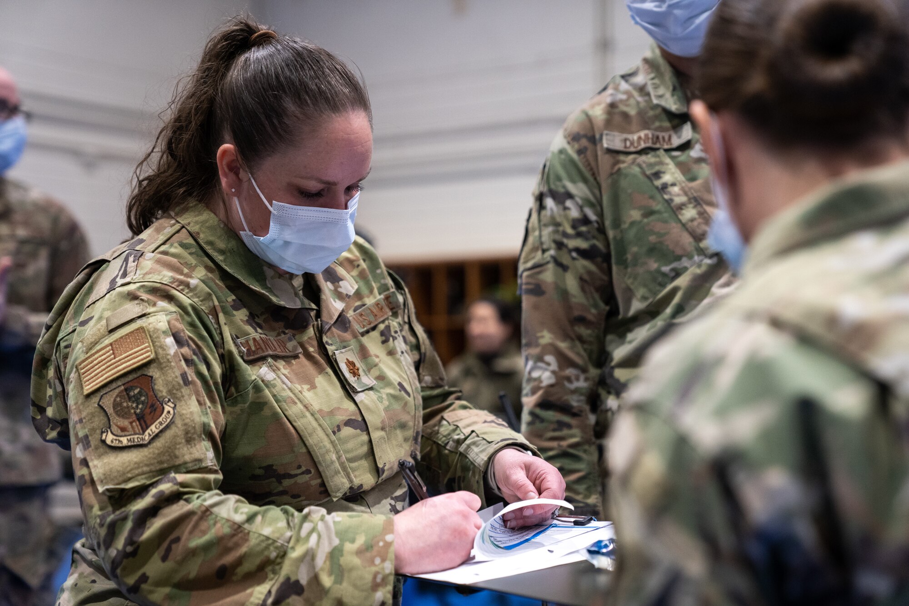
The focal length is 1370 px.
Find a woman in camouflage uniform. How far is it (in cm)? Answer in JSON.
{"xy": [260, 364], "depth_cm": 158.6}
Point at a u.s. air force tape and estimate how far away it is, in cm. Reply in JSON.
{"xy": [647, 139], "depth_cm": 201.1}
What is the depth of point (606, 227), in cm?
202.0
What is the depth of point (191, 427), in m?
1.463
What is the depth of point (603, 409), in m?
2.051
